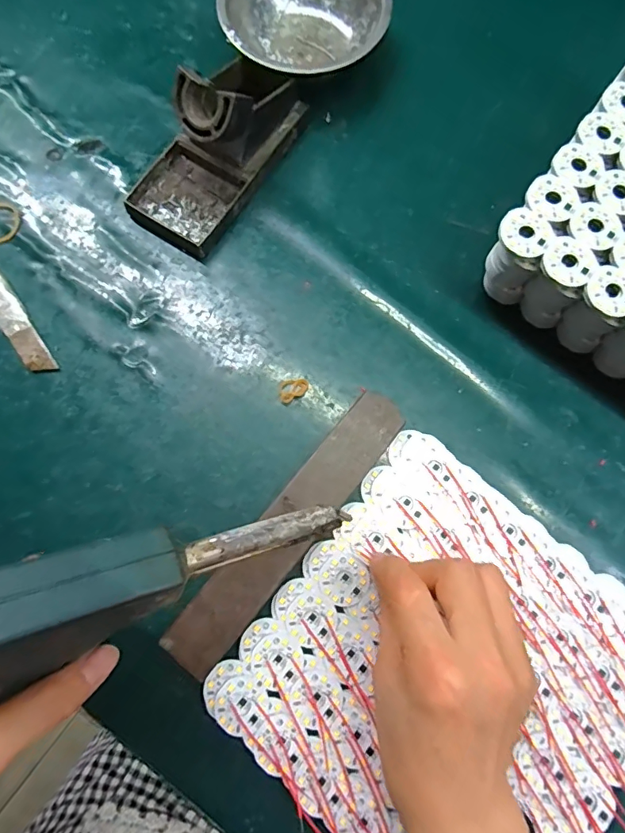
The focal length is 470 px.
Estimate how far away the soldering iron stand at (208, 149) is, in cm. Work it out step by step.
Edge pixels: (256, 65), (180, 250)
Real size ≈ 14.2 cm
Size in the image = √((256 − 180)² + (250 − 65)²) = 200 px
Distance = focal length × real size / size in the image = 470 × 14.2 / 200 = 33.4 cm
